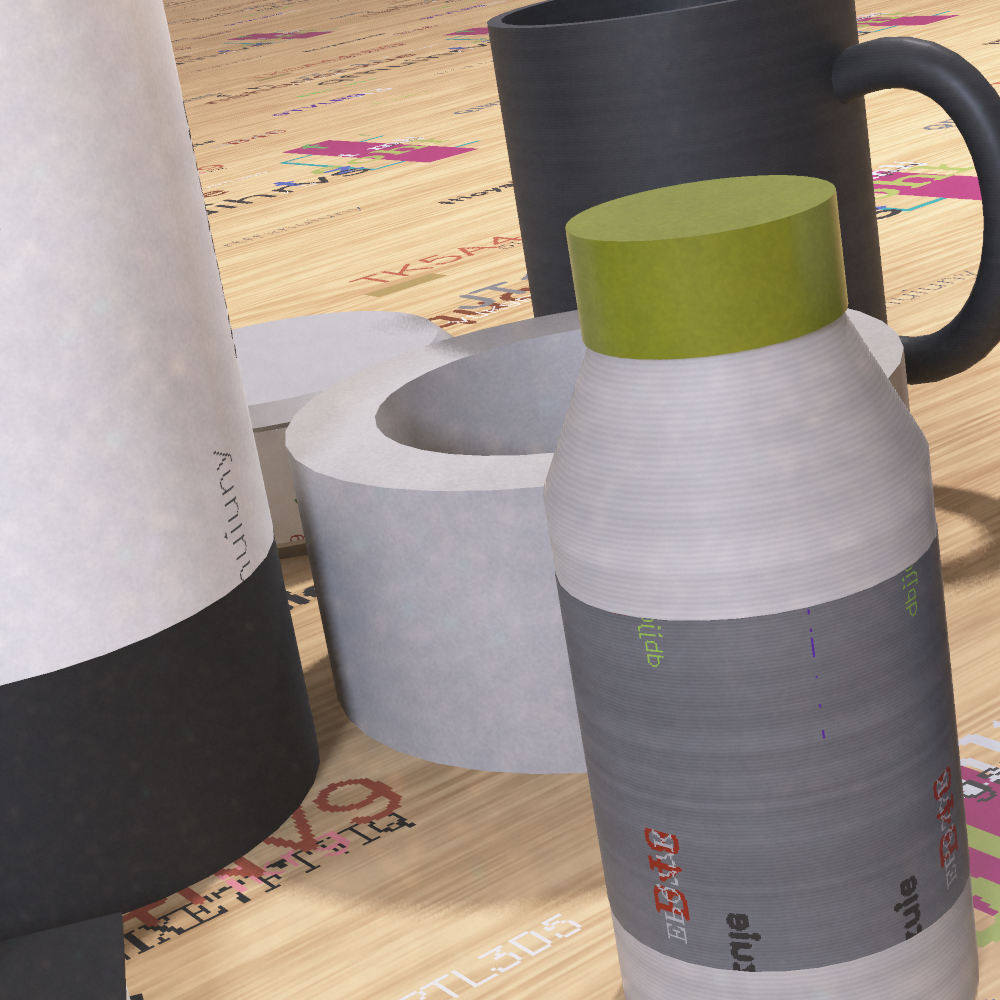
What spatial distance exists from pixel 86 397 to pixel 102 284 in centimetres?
1.6

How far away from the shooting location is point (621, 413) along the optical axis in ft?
0.716

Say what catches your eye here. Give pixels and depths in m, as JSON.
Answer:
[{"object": "bottle", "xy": [755, 612], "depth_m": 0.214}]

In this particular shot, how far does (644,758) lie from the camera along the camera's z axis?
8.92 inches

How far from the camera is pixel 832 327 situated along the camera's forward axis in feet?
0.718

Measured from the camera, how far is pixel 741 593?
8.42 inches

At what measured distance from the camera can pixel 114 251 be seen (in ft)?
0.917

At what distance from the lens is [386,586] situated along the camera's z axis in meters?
0.321

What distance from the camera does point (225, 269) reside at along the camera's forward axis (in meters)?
0.753

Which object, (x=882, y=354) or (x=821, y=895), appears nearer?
(x=821, y=895)

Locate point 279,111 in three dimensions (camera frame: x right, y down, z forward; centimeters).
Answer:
(-13.0, -22.8, 118.2)

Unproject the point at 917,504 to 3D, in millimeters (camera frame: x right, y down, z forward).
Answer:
(46, 0, 221)

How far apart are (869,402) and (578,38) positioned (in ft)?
0.619

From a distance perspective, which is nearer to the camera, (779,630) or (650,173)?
(779,630)

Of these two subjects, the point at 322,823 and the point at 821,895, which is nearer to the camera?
the point at 821,895

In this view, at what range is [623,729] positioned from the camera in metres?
0.227

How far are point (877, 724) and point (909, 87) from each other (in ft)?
0.666

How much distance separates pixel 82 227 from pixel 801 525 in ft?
0.381
